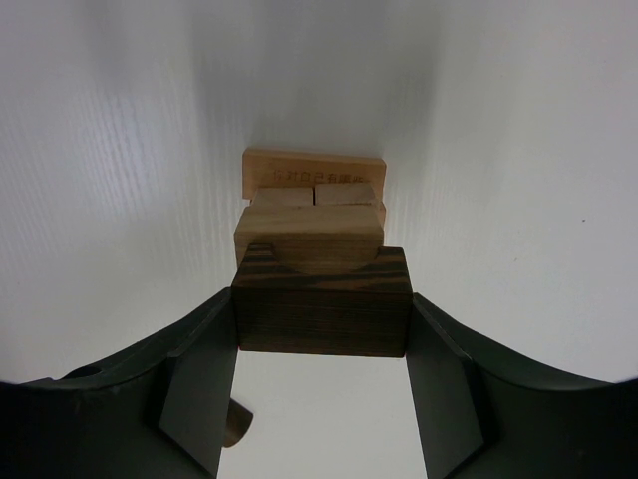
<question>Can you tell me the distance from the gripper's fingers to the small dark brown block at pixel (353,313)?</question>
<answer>Approx. 21 millimeters</answer>
